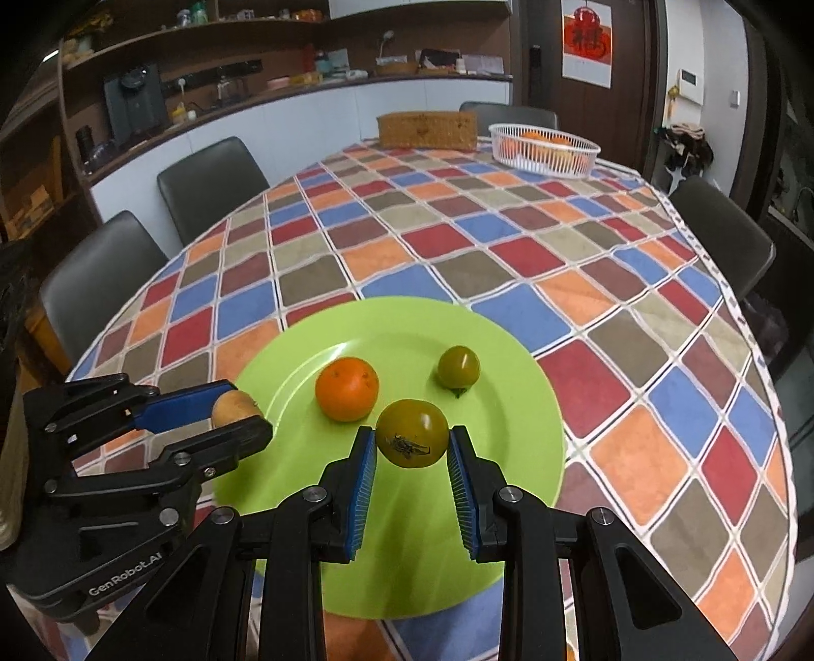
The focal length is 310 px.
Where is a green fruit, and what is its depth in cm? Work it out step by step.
Position in the image: (411, 430)
Endpoints: (412, 399), (412, 467)
Span in the image = 467 - 399 = 68 px
Real span ≈ 2.6 cm
Distance from the camera = focal length × real span / span in the image = 310 × 2.6 / 68 = 11.9 cm
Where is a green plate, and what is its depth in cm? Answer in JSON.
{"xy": [411, 568], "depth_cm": 12.9}
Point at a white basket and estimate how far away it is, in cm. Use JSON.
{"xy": [566, 161], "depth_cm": 52.0}
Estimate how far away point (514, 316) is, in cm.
26.1
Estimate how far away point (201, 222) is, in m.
0.776
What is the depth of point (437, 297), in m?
0.282
